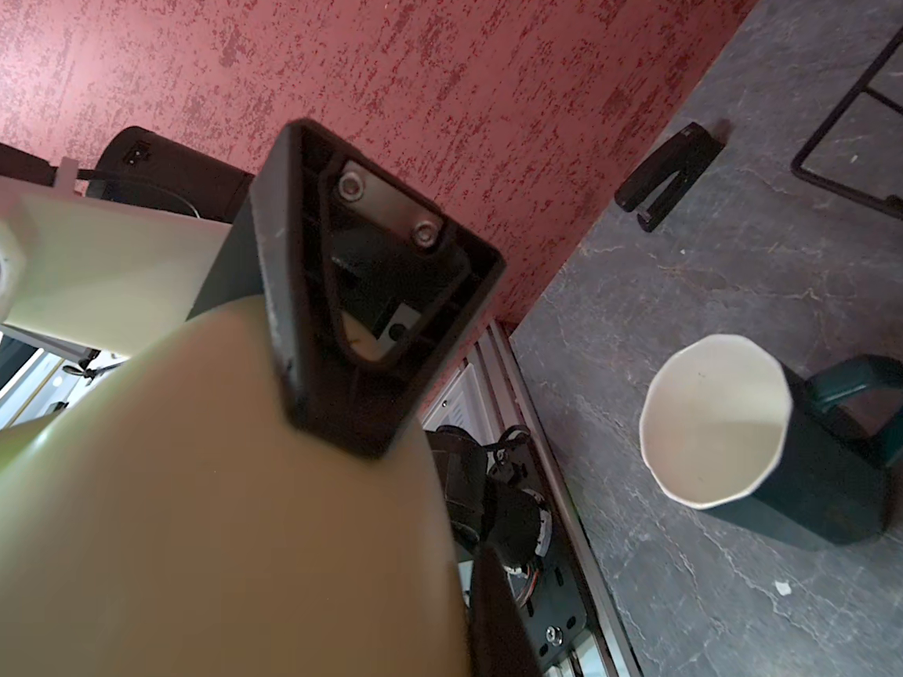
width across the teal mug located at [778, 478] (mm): 76
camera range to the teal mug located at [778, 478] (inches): 9.1
